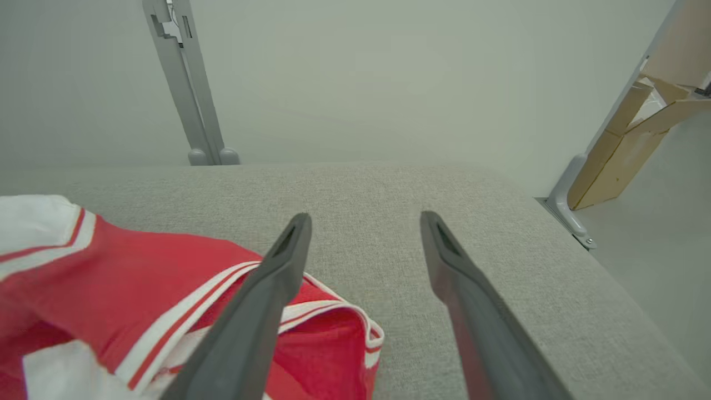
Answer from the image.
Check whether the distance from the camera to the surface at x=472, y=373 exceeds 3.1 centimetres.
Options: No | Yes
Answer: Yes
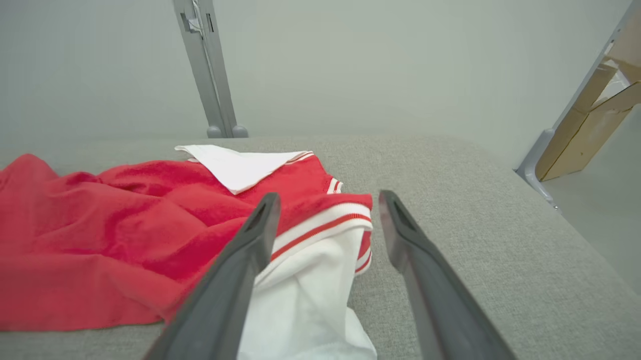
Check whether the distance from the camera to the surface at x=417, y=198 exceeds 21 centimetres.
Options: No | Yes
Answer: Yes
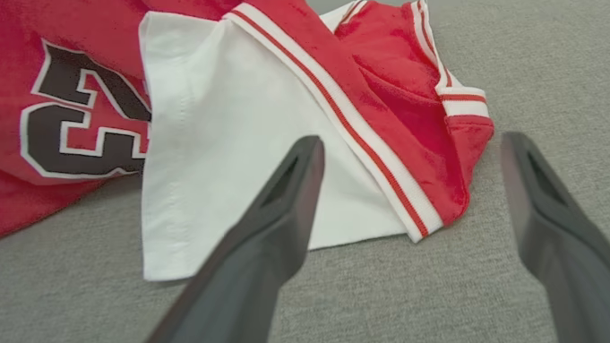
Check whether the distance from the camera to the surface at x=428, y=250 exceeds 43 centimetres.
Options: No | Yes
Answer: No
